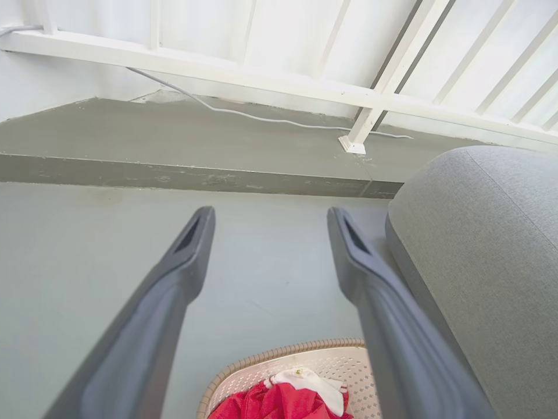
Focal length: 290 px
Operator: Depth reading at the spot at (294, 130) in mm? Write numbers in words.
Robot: eight hundred seventy-seven millimetres
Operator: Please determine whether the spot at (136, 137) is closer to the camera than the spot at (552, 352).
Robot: no
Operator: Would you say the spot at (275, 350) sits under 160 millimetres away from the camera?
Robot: no
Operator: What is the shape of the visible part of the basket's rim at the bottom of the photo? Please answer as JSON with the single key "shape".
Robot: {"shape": "curved"}
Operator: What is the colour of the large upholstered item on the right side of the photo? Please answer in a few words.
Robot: Grey
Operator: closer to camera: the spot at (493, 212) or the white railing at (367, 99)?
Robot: the spot at (493, 212)
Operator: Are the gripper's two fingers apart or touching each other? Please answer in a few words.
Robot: Apart, not touching
